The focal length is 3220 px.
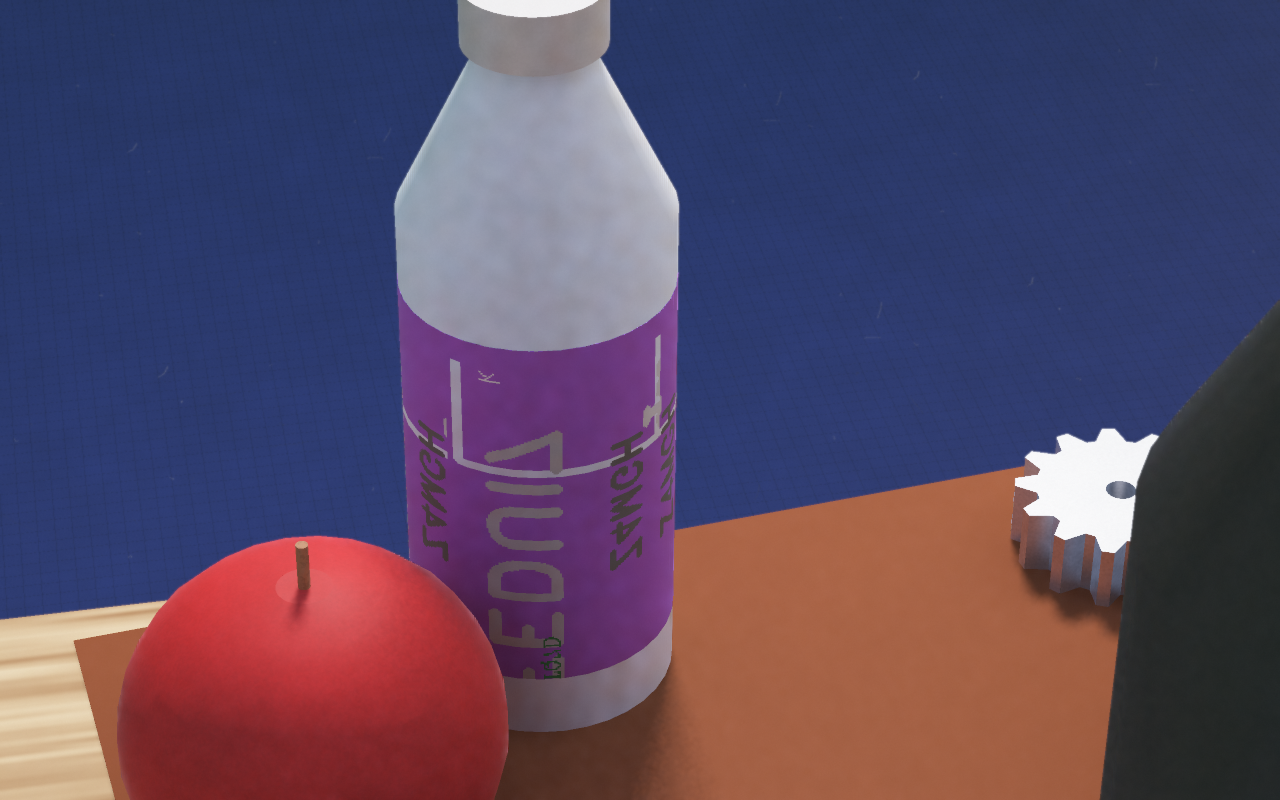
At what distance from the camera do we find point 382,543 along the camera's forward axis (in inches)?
79.23

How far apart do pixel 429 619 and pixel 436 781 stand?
0.032m

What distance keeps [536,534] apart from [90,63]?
191.4cm

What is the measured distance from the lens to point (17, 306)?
2.233 metres

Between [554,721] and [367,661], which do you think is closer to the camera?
[367,661]

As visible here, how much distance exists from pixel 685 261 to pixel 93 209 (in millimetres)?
435

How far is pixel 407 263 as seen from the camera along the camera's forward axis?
25.72 inches

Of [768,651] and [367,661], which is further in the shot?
[768,651]

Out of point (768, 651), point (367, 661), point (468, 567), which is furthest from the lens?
point (768, 651)

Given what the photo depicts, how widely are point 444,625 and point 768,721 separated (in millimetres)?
103

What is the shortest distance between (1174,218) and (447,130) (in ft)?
5.742

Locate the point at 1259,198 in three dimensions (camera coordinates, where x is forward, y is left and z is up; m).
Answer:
(2.362, -0.455, 0.148)

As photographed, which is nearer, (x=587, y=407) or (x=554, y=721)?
(x=587, y=407)

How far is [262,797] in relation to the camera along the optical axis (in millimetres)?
611

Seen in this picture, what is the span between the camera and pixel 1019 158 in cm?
240.7

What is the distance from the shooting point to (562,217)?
2.085 ft

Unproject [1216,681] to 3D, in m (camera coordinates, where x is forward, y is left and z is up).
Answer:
(0.361, -0.065, -0.032)

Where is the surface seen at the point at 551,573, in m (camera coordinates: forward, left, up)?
(0.679, 0.019, -0.037)

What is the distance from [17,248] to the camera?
229.5 cm

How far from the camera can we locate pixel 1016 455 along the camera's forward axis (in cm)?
209.4

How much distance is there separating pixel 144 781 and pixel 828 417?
1.520 m

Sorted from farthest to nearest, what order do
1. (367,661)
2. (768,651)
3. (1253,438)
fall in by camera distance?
(768,651) > (367,661) > (1253,438)

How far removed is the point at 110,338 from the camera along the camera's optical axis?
7.219 ft
